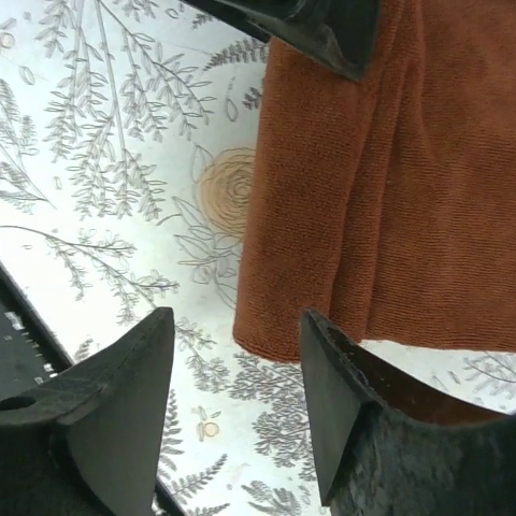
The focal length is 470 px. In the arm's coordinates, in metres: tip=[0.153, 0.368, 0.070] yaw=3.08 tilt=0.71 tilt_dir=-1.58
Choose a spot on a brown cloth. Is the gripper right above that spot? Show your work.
Brown cloth: at (470, 214)
Where the gripper would land: (242, 288)
Gap right in the picture ≈ 0.093 m
Gap up in the picture ≈ 0.030 m
Picture right, in the arm's axes = (cos(yaw), sin(yaw)) = (cos(3.08), sin(3.08)) = (-0.998, 0.062)
Picture up, in the arm's axes = (-sin(yaw), cos(yaw)) = (-0.062, -0.998)
Move = gap right × picture right + gap up × picture up = 0.093 × (-0.998, 0.062) + 0.030 × (-0.062, -0.998) = (-0.095, -0.024) m
New position = tip + move = (0.153, 0.368) + (-0.095, -0.024) = (0.058, 0.344) m
Length of the move = √((-0.095)² + (-0.024)²) = 0.098 m
Lined up (within 0.02 m)? 0.098 ≥ 0.02, so no
